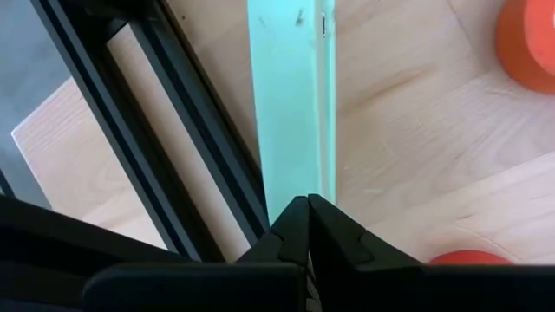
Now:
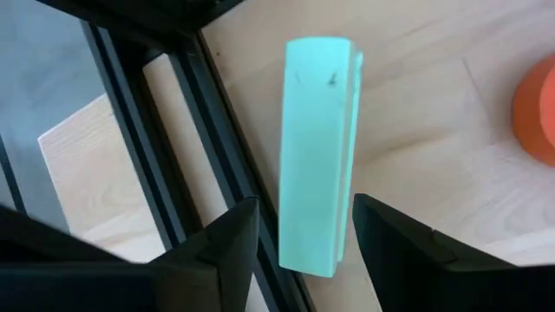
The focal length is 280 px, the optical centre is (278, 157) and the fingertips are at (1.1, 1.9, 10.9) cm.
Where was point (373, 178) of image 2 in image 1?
[360, 128]
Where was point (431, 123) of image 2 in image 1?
[415, 62]
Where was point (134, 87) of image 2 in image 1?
[99, 63]
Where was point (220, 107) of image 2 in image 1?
[193, 75]
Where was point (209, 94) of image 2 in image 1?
[179, 62]
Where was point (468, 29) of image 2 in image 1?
out of view
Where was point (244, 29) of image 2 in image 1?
out of view
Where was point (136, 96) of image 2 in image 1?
[103, 73]
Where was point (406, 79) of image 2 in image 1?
[384, 17]
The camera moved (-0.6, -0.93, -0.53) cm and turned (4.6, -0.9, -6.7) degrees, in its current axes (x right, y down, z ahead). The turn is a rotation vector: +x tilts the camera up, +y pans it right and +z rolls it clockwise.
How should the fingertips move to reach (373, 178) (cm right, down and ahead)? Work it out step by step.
Same point in image 1: (360, 128)
Lens distortion: small
Without the rotation = (360, 128) rotated by (-4.6, 0.9, 6.7) degrees = (366, 160)
Shift in y = 160 - 178 = -18 px
Pixels from centre = 160 - 157 = 3 px
Depth = (focal length * move down - pixels from centre * move ahead) / shift = (280 * (-0.93) - 3 * (-0.53)) / (-18) = (-260.4 - (-1.59)) / (-18) = -258.81 / (-18) = 14.4 cm
Right of the camera = (x - centre x) * depth / focal length = (373 - 278) * 14.4 / 280 = 4.9 cm
Down from the camera = (y - centre y) * depth / focal length = (178 - 157) * 14.4 / 280 = 1.1 cm
From the fingertips = (right, down, depth) - fingertips = (4.9, 1.1, 14.4) - (1.1, 1.9, 10.9) = (3.8, -0.8, 3.5) cm
Would closing now pinch that exact spot? no
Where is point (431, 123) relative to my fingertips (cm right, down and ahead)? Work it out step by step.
Same point in image 1: (415, 62)
Lens distortion: small
Without the rotation = (415, 62) rotated by (-4.6, 0.9, 6.7) degrees = (426, 102)
Shift in y = 102 - 123 = -21 px
Pixels from centre = 102 - 157 = -55 px
Depth = (focal length * move down - pixels from centre * move ahead) / shift = (280 * (-0.93) - (-55) * (-0.53)) / (-21) = (-260.4 - 29.15) / (-21) = -289.55 / (-21) = 13.8 cm
Right of the camera = (x - centre x) * depth / focal length = (431 - 278) * 13.8 / 280 = 7.5 cm
Down from the camera = (y - centre y) * depth / focal length = (123 - 157) * 13.8 / 280 = -1.7 cm
From the fingertips = (right, down, depth) - fingertips = (7.5, -1.7, 13.8) - (1.1, 1.9, 10.9) = (6.4, -3.6, 2.9) cm
Would closing now pinch that exact spot? no
